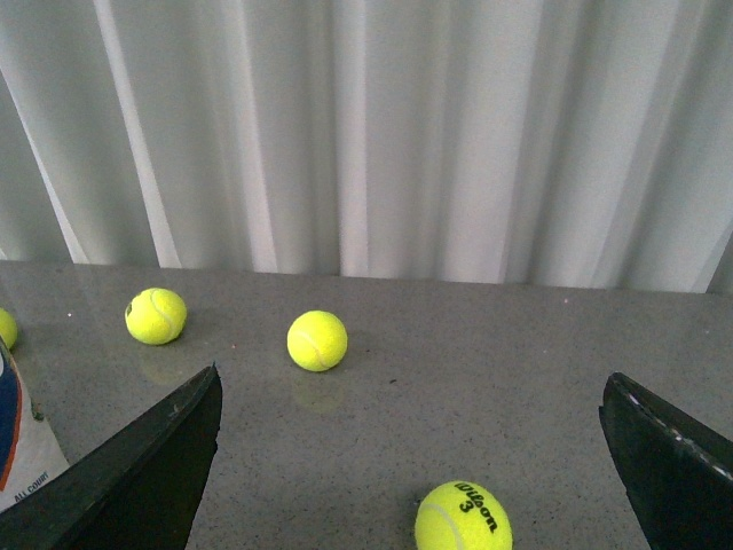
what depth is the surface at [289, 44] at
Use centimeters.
roughly 56.9 centimeters

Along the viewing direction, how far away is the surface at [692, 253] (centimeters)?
roughly 66.1 centimeters

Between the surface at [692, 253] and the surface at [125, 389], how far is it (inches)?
roughly 30.6 inches

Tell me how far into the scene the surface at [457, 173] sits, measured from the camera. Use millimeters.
roughly 645 millimeters

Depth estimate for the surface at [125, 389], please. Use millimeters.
roughly 503 millimeters

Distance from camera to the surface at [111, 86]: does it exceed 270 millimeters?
yes

